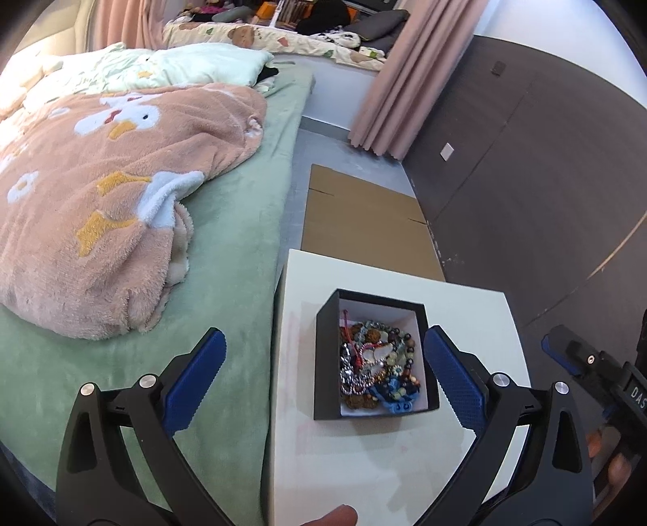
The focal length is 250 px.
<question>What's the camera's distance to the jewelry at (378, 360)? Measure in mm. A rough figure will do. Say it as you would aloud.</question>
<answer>two hundred twenty-two millimetres</answer>
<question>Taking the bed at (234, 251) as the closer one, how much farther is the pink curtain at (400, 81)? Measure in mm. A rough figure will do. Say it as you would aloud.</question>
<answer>eight hundred fifty-nine millimetres</answer>
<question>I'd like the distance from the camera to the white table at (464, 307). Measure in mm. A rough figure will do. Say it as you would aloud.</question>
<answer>three hundred sixty millimetres</answer>
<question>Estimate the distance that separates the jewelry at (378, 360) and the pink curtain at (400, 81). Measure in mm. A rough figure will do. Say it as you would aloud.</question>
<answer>one thousand five hundred thirty-six millimetres</answer>
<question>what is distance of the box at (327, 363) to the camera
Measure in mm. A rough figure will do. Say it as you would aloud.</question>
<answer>two hundred six millimetres</answer>
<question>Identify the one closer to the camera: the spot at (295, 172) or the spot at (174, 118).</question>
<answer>the spot at (174, 118)</answer>
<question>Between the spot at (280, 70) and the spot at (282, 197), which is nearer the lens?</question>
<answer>the spot at (282, 197)</answer>
